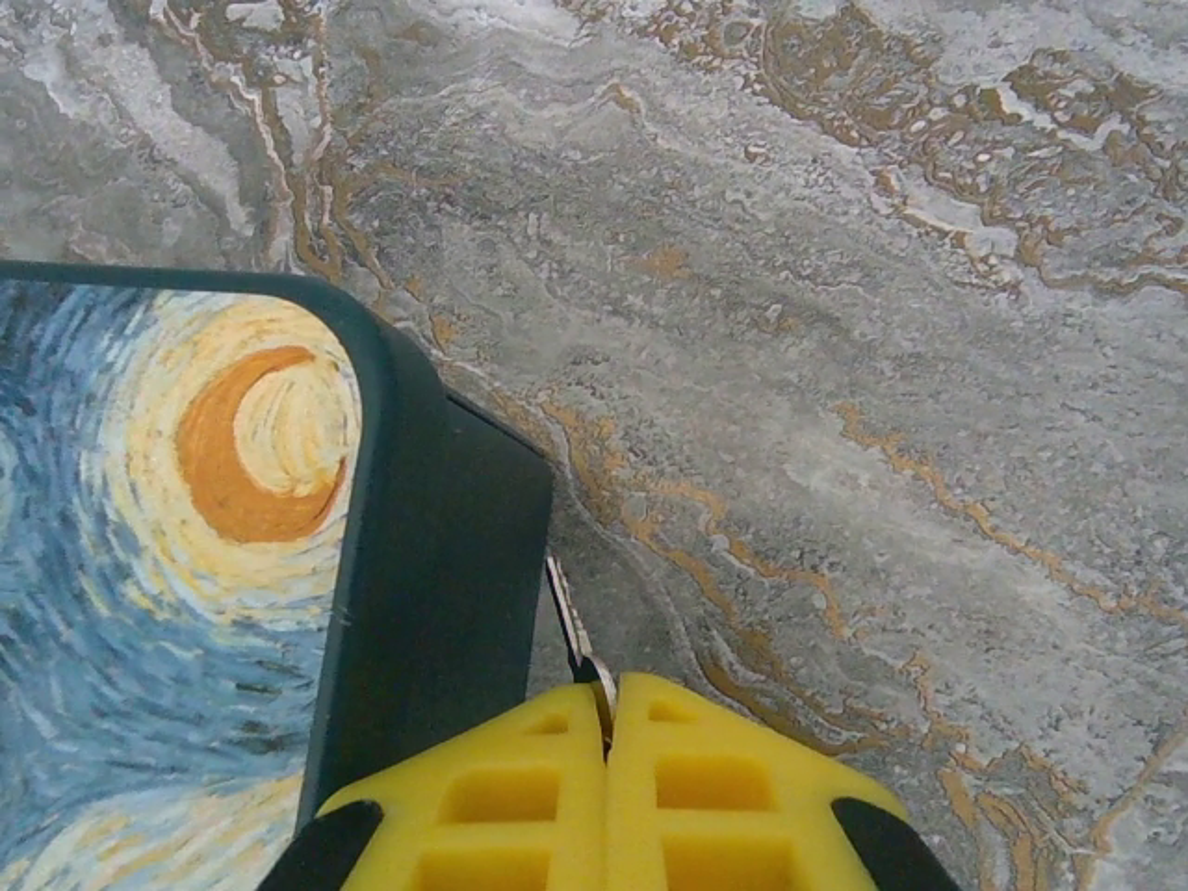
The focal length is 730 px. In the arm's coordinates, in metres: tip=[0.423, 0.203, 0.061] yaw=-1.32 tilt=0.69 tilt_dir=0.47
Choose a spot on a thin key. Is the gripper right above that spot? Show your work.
Thin key: pixel (604, 691)
Spot straight below the gripper: (644, 686)
Gap right in the picture ≈ 0.001 m
Gap up in the picture ≈ 0.004 m
Picture right, in the arm's axes = (cos(yaw), sin(yaw)) = (cos(-1.32), sin(-1.32)) = (0.248, -0.969)
Picture up, in the arm's axes = (-sin(yaw), cos(yaw)) = (0.969, 0.248)
Move = gap right · picture right + gap up · picture up = 0.001 · (0.248, -0.969) + 0.004 · (0.969, 0.248) = (0.004, 0.000) m
Goal = tip + move = (0.423, 0.203) + (0.004, 0.000) = (0.427, 0.203) m
Distance to move = √(0.004² + 0.000²) = 0.004 m
Lined up (within 0.02 m)? 0.004 < 0.02, so yes
